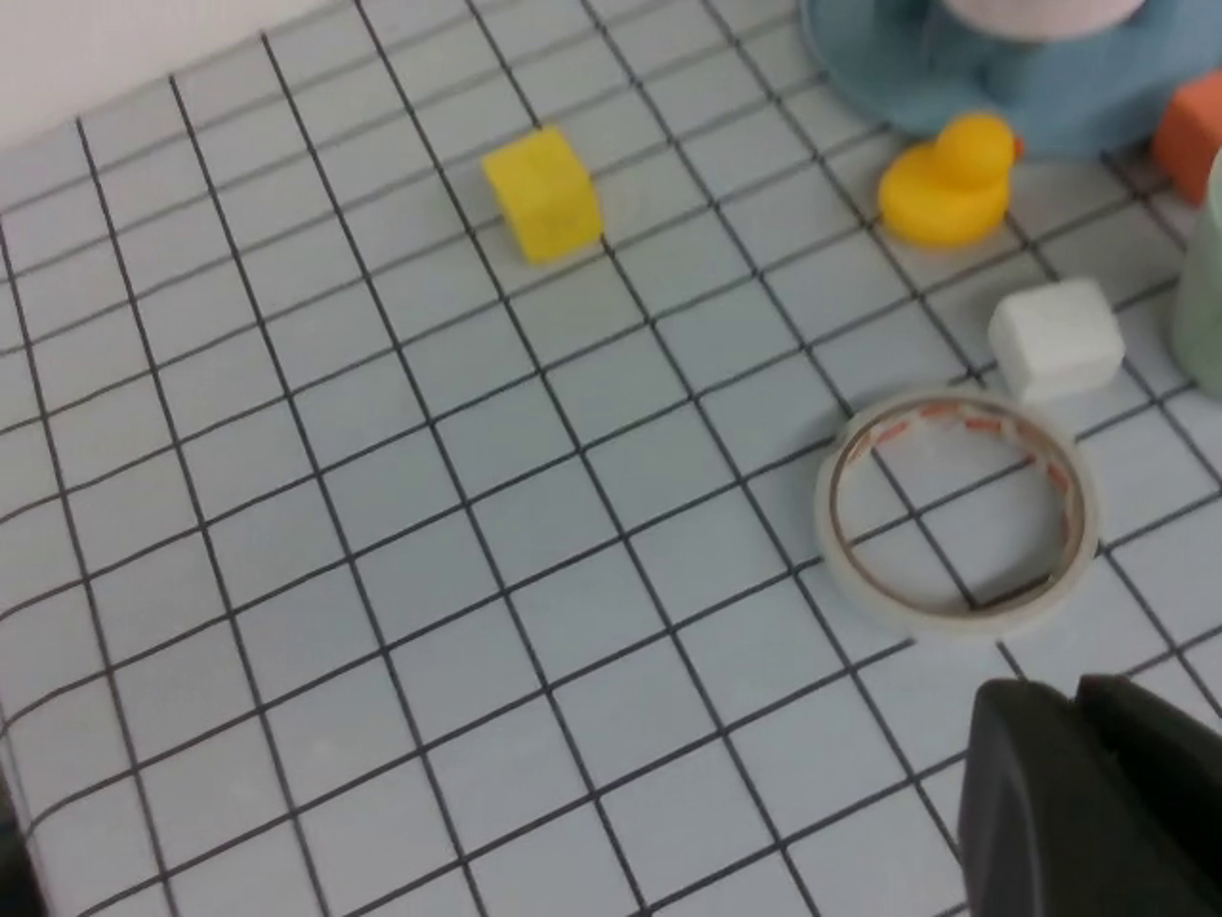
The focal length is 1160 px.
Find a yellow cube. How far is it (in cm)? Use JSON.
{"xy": [548, 193], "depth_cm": 46.6}
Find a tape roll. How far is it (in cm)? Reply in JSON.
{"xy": [957, 509], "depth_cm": 40.6}
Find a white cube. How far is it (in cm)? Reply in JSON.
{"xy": [1056, 337], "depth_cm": 40.2}
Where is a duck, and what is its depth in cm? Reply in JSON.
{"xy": [946, 180], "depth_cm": 44.4}
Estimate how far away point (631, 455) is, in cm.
43.6
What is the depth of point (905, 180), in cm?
45.4
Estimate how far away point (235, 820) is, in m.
0.396
